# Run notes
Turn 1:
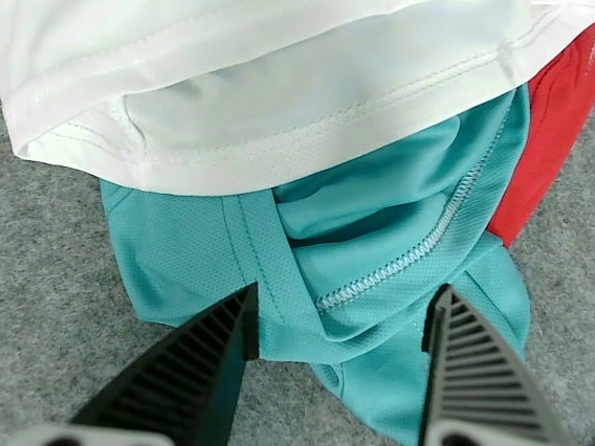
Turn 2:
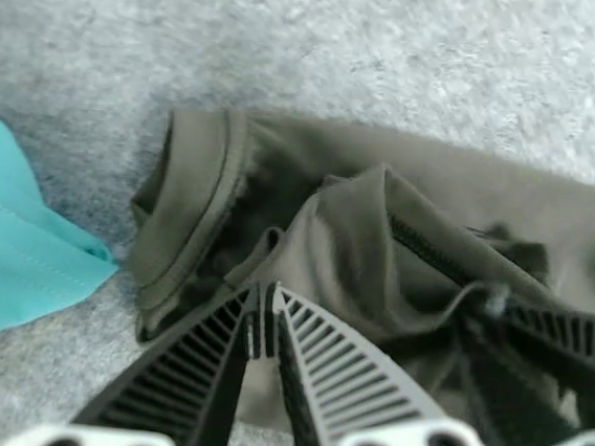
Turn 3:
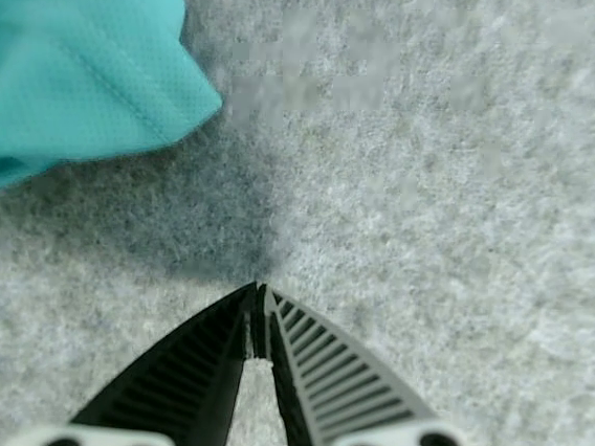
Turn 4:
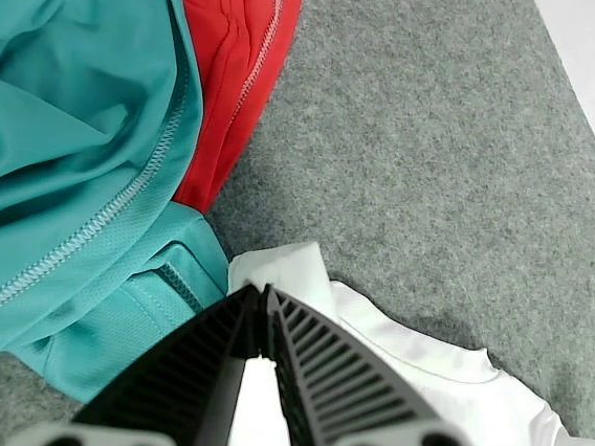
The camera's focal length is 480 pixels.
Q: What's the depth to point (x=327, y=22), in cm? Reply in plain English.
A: From the viewpoint of this photo, point (x=327, y=22) is 26.4 cm away.
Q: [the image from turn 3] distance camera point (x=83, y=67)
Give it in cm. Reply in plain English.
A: The z-distance from the camera to point (x=83, y=67) is 9.4 cm.
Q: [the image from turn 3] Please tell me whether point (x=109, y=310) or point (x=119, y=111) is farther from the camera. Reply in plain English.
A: Seen from the camera, of point (x=109, y=310) and point (x=119, y=111) the further one is point (x=109, y=310).
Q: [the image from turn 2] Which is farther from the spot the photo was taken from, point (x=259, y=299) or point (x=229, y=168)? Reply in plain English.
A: Seen from the camera, of point (x=259, y=299) and point (x=229, y=168) the further one is point (x=229, y=168).
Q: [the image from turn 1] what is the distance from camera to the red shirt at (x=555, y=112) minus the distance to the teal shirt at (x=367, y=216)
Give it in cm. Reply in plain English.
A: Relative to the camera, the red shirt at (x=555, y=112) is deeper than the teal shirt at (x=367, y=216) by 4.3 cm.
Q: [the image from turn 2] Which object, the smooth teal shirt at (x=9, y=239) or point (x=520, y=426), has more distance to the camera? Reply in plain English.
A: Of the two, the smooth teal shirt at (x=9, y=239) and point (x=520, y=426), the farther is the smooth teal shirt at (x=9, y=239).
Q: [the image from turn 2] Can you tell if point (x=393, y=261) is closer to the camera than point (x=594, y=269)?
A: yep
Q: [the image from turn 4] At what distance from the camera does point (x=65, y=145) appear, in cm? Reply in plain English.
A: The depth of point (x=65, y=145) is 15.7 cm.
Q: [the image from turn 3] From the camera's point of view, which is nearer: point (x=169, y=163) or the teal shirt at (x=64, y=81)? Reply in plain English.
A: The nearer to the camera, of point (x=169, y=163) and the teal shirt at (x=64, y=81), is the teal shirt at (x=64, y=81).
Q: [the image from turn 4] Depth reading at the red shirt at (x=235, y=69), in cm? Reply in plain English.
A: From where the picture was taken, the red shirt at (x=235, y=69) is about 22.3 cm away.
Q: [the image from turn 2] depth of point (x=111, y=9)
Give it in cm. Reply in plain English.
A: The distance between the lens and point (x=111, y=9) is 17.5 cm.
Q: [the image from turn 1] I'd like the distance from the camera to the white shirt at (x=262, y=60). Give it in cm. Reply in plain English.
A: The white shirt at (x=262, y=60) appears at a camera distance of 14.7 cm.
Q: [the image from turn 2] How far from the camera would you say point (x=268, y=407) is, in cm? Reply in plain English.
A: Relative to the camera, point (x=268, y=407) sits at a depth of 14.8 cm.
